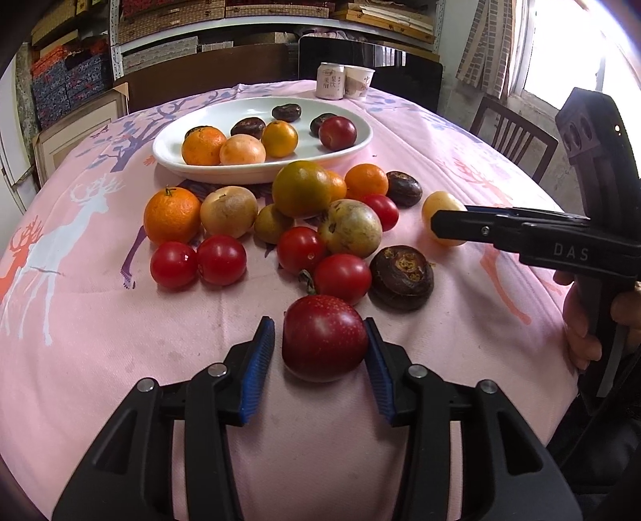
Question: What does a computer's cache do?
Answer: It keeps recently or often used data close at hand so it can be reached faster.

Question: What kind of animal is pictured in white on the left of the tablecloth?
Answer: A deer with antlers

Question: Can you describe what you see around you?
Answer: I see a table draped in a pink cloth, with a white oval plate and a lot of fruit and vegetables on and around it, including tomatoes, potatoes and small oranges. My black and blue gripper is at a dark red, plum-like fruit near the front, and someone's hand is holding another black gripper on the right. Behind the table are shelves, a wooden chair and a bright window.

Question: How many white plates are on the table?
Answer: There is one white plate on the table.

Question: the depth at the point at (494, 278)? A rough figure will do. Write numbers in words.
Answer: fifteen centimetres

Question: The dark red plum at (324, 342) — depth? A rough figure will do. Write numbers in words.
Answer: nine centimetres

